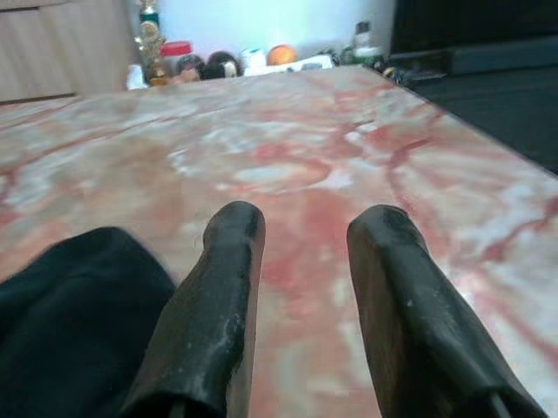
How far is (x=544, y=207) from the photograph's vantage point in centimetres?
25.5

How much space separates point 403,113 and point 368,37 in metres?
0.87

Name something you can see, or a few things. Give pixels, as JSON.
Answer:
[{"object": "black cloth", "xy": [69, 323]}]

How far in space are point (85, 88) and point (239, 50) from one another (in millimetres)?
558

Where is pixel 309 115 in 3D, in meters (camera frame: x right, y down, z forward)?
(0.037, -0.132, 0.466)

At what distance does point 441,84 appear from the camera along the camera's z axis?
929 mm

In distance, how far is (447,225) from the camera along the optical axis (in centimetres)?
24.7

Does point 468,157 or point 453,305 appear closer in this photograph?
point 453,305

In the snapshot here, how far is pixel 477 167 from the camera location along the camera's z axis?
0.31 meters

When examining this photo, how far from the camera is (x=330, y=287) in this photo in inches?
8.19

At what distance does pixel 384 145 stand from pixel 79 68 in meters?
0.74

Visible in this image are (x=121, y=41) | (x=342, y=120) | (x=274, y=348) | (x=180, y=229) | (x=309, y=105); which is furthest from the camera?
(x=121, y=41)

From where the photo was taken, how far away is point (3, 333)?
0.508 feet

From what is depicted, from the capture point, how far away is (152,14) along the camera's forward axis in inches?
40.66

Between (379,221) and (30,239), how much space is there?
0.31 metres

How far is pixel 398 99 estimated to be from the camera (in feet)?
1.60

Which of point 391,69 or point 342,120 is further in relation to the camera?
point 391,69

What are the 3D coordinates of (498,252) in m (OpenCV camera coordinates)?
(0.138, 0.024, 0.221)
